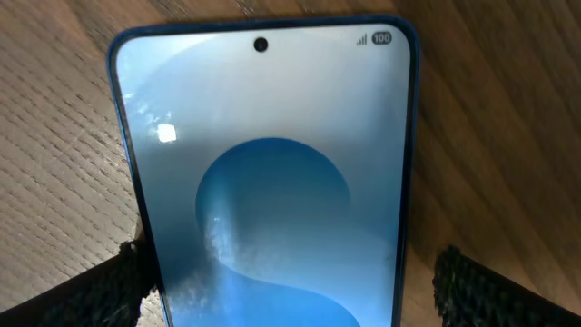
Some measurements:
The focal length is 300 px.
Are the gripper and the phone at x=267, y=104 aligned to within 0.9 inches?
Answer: No.
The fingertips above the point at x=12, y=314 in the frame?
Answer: Yes.
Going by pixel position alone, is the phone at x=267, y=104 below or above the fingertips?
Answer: Above.
